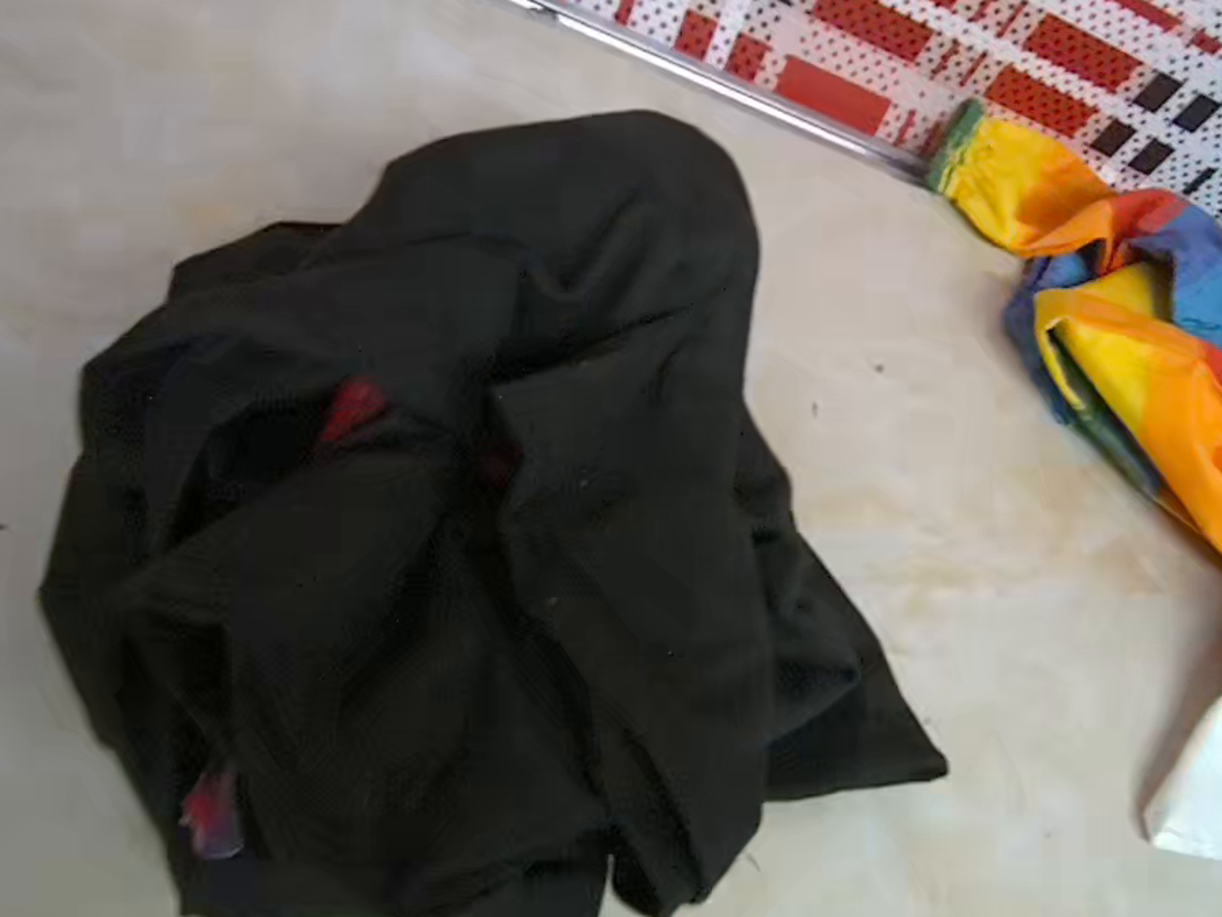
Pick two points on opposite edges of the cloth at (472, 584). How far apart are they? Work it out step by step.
Actual size: about 17.8 cm
Endpoints: (316, 226), (605, 889)
Size in pixels = sqrt((605 - 316)^2 + (889 - 226)^2) = 723 px
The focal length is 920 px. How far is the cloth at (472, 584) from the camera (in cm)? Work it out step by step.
Depth = focal length * actual size / size in pixels = 920 * 17.8 / 723 = 22.7 cm
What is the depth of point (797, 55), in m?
0.514
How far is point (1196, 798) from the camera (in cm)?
36.1
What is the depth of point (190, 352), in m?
0.212
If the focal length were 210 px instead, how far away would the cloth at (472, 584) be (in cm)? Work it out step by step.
Depth = focal length * actual size / size in pixels = 210 * 17.8 / 723 = 5.2 cm
